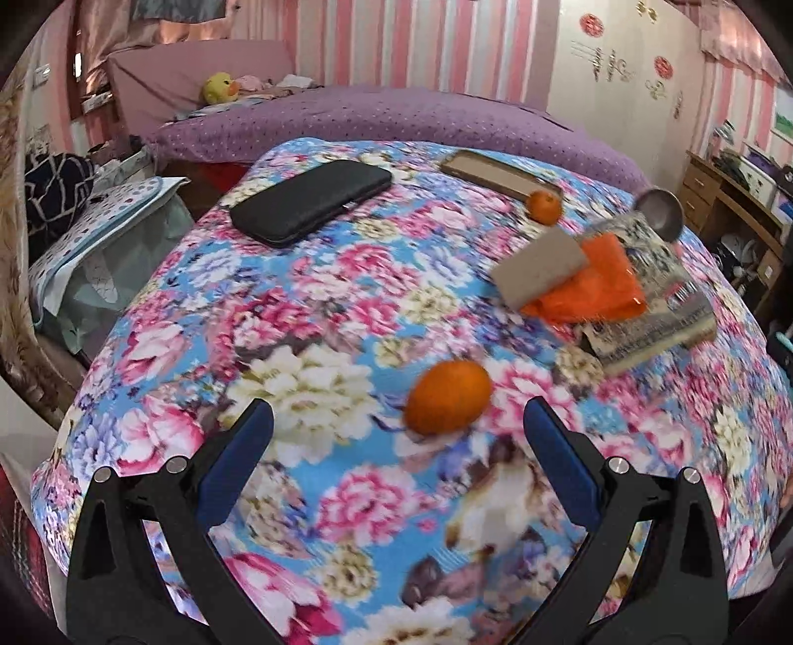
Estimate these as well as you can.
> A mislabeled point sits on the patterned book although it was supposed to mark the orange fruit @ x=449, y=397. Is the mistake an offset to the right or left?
right
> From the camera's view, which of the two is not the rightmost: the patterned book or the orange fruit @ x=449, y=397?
the orange fruit
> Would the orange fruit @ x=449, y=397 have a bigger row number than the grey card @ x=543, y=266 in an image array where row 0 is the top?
yes
